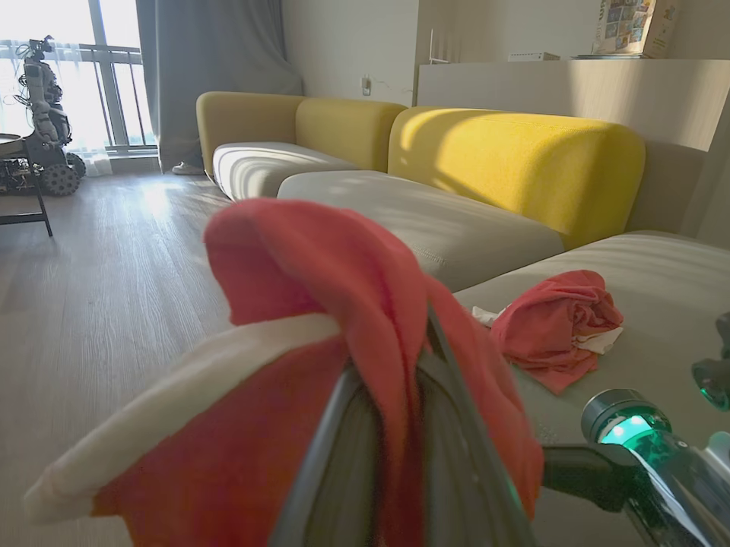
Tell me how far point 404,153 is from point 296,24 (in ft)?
7.585

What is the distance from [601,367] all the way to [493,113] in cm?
121.9

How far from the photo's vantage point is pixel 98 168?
3.188 metres

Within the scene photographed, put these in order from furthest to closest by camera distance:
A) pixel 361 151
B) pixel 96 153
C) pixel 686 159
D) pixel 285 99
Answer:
pixel 96 153 → pixel 285 99 → pixel 361 151 → pixel 686 159

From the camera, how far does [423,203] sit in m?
1.215

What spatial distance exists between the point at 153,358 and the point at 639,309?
3.837 ft

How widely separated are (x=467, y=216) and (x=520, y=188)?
30.3cm

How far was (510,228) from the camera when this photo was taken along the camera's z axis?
1.060 metres

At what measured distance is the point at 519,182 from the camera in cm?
125.6

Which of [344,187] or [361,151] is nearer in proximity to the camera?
[344,187]

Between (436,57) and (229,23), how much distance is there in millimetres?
2086

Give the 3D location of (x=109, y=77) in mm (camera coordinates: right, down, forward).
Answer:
(-2053, -1582, 3155)

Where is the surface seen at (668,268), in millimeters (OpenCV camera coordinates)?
(685, -10, 769)

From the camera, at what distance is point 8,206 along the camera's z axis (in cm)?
240.7

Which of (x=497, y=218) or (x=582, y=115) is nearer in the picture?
(x=497, y=218)

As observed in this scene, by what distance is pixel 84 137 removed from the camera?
123.99 inches

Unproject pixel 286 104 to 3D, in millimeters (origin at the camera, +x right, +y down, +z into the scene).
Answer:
(-572, -1237, 2782)

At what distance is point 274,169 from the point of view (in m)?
1.852

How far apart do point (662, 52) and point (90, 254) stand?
8.054 feet

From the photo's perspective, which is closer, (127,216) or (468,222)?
(468,222)

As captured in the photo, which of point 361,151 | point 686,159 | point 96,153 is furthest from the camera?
point 96,153

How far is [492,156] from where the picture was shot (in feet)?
4.405

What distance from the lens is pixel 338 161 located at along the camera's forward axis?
205.1cm
